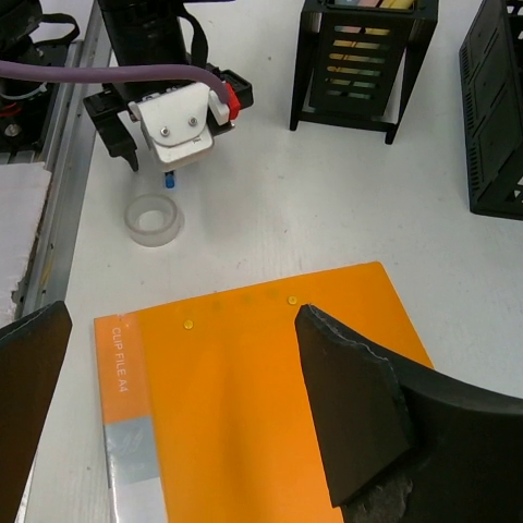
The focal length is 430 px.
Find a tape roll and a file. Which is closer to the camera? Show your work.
Tape roll: at (154, 233), depth ≈ 39.0 cm
File: at (265, 403), depth ≈ 30.9 cm
Compare the depths: 30.9 < 39.0
Closer to the camera: file
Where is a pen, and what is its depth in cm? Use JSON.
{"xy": [170, 181], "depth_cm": 43.5}
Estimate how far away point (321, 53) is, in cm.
39.1
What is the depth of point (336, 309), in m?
0.345
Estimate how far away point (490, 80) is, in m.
0.399
